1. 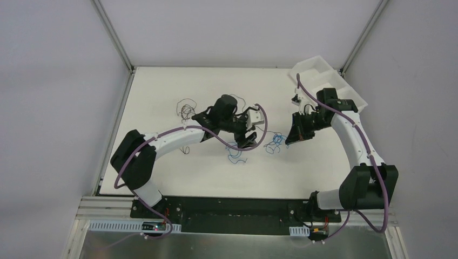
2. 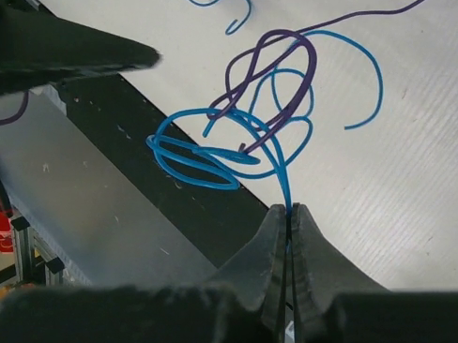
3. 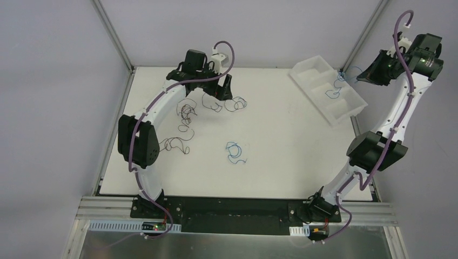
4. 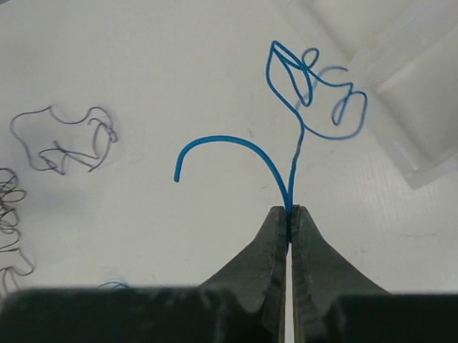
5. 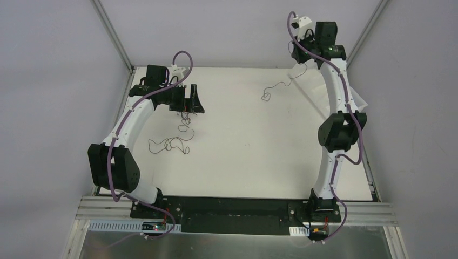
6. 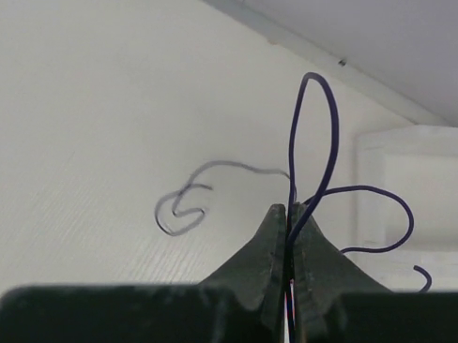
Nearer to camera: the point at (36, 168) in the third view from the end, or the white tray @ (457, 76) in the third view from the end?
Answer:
white tray @ (457, 76) in the third view from the end
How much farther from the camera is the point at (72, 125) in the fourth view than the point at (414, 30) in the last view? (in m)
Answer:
0.337
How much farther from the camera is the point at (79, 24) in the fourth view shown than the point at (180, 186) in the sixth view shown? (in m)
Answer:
0.221
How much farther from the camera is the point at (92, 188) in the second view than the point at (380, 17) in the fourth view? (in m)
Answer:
0.228
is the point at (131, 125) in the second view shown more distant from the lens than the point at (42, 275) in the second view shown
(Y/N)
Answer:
N
